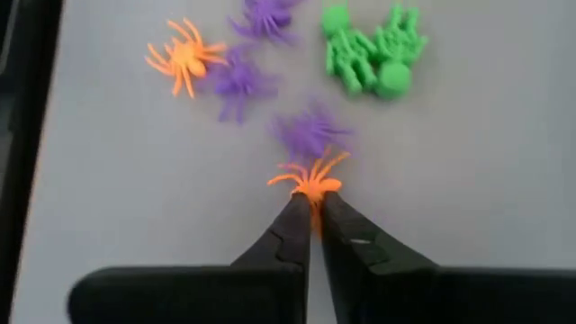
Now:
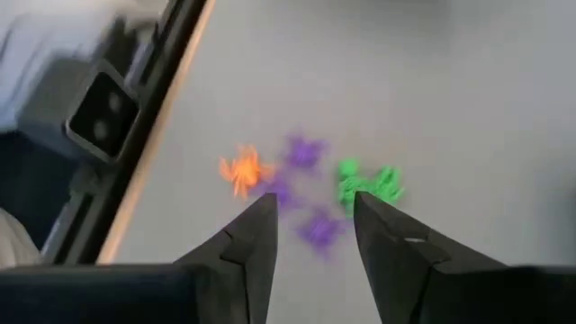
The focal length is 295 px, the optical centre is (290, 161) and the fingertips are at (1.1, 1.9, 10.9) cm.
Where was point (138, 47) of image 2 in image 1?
out of view
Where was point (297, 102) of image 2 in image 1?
out of view
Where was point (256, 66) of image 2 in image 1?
out of view
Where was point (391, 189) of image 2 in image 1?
[408, 40]
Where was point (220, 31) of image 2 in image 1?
out of view
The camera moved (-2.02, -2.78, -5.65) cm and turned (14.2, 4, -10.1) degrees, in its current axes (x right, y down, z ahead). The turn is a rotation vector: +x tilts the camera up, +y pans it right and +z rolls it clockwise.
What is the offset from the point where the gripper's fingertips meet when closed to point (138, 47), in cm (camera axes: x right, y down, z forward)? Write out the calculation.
Same point in image 1: out of view, so can't triangulate
Depth ≈ 20.9 cm
Right of the camera ≈ -10.9 cm
Down from the camera ≈ -8.2 cm
Offset = (right, down, depth) − fingertips = (-10.9, -8.2, 20.9) − (1.1, 1.9, 10.9) = (-12.0, -10.1, 10.0) cm
Between the fingers? no
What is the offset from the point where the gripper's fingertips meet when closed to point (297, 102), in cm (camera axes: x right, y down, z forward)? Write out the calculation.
Same point in image 1: out of view, so can't triangulate
Depth ≈ 21.0 cm
Right of the camera = (x − centre x) × depth ÷ focal length = (297 − 290) × 21.0 ÷ 295 = 0.5 cm
Down from the camera = (y − centre y) × depth ÷ focal length = (102 − 161) × 21.0 ÷ 295 = -4.2 cm
Offset = (right, down, depth) − fingertips = (0.5, -4.2, 21.0) − (1.1, 1.9, 10.9) = (-0.6, -6.1, 10.1) cm
Between the fingers? no
